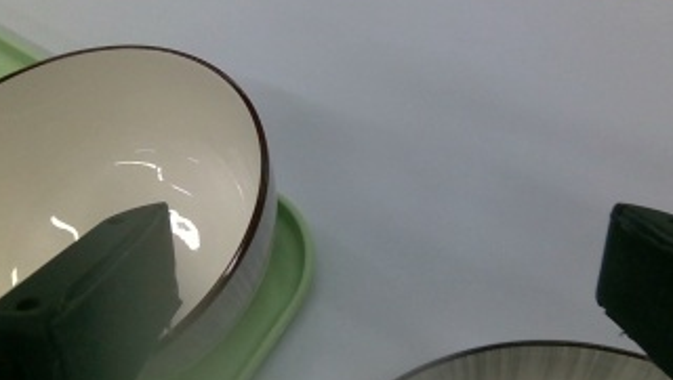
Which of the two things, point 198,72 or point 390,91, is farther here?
point 390,91

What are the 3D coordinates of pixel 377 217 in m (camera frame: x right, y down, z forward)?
(0.017, 0.011, 0.191)

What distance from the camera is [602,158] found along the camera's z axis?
198 millimetres

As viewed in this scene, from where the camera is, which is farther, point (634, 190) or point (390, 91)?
point (390, 91)

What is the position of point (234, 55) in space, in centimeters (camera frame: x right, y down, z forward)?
(-5.5, -7.2, 24.6)

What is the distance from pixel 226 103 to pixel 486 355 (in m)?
0.113

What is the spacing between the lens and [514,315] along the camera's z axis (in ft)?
0.543

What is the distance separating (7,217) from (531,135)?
0.213 metres

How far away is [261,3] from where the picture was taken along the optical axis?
0.877 feet

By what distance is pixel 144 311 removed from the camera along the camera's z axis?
7.7 centimetres

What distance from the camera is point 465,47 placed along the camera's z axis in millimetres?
238

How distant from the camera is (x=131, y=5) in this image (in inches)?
10.80

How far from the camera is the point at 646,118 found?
208mm

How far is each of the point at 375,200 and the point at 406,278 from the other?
0.120ft

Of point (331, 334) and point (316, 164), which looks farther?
point (316, 164)

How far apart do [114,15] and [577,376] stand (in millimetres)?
291

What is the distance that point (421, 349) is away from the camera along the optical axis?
16.1 cm

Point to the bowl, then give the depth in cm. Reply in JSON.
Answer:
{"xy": [57, 169], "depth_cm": 17.1}
